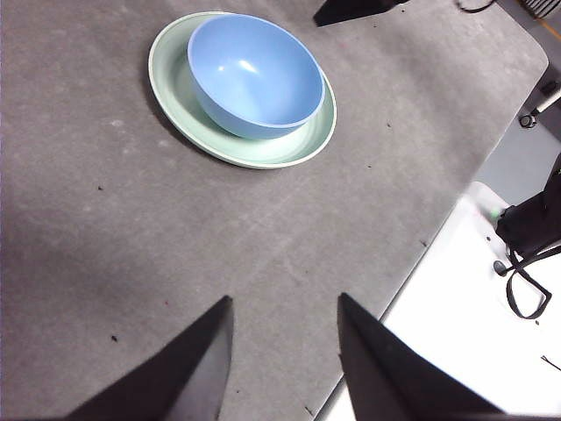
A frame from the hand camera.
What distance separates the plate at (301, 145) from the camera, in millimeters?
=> 430 millimeters.
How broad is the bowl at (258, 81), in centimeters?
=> 13.5 centimeters.
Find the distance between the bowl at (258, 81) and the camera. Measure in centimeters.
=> 44.8 centimeters.
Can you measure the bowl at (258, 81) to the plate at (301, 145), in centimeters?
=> 9.0 centimeters.
